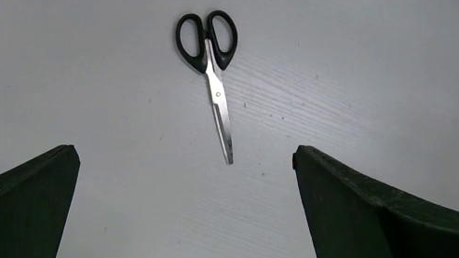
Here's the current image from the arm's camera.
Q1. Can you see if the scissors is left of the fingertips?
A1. No.

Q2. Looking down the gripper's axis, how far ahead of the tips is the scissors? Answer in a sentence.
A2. The along-axis distance from the fingertips to the scissors works out to 0.193 m.

